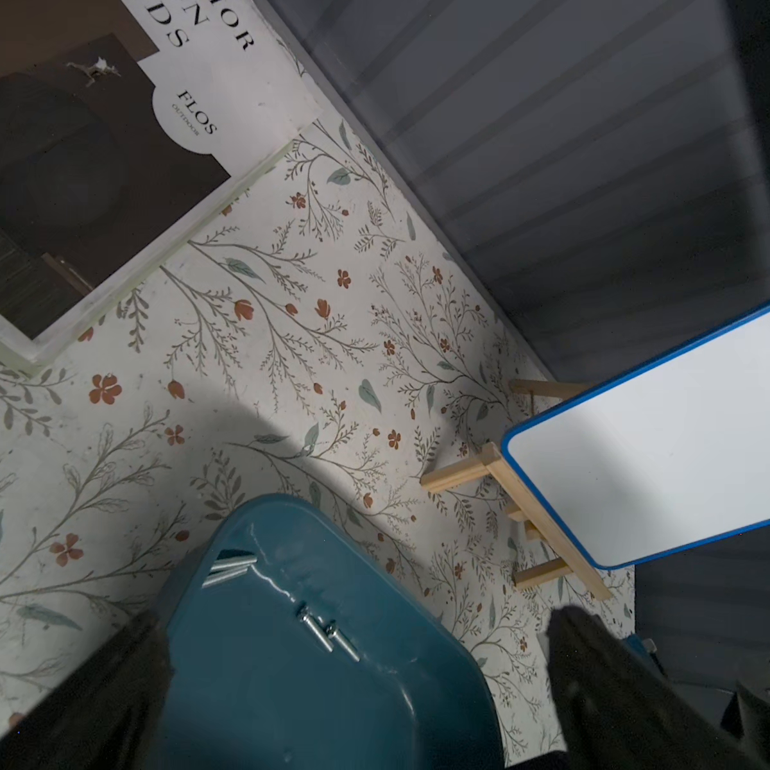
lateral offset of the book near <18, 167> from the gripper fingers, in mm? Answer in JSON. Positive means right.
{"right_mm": -151}
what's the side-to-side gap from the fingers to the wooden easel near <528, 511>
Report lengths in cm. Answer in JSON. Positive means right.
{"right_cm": 15}
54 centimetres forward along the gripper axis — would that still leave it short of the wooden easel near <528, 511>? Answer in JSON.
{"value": false}
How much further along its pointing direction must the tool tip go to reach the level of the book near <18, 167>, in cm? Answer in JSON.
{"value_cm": 15}
